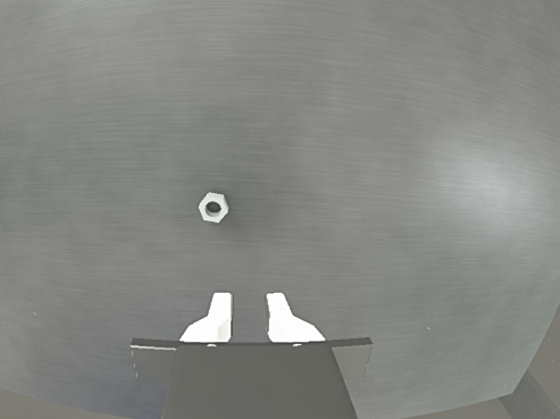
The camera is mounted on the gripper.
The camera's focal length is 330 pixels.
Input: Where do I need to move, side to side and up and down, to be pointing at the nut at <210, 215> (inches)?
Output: The move is 0.9 inches left and 1.4 inches up.
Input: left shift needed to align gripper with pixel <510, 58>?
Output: Nope.
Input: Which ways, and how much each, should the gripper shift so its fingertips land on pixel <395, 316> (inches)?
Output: Looks like 4.8 inches right, 2.0 inches down and 2.0 inches forward.
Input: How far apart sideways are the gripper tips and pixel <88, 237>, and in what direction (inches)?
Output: It comes to 4.5 inches left.
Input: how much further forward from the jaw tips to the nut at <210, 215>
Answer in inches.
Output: Approx. 2.0 inches.
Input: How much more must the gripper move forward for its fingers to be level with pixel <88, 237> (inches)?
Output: 2.4 inches along the approach axis.
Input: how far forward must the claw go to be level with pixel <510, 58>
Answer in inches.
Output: Roughly 1.8 inches.
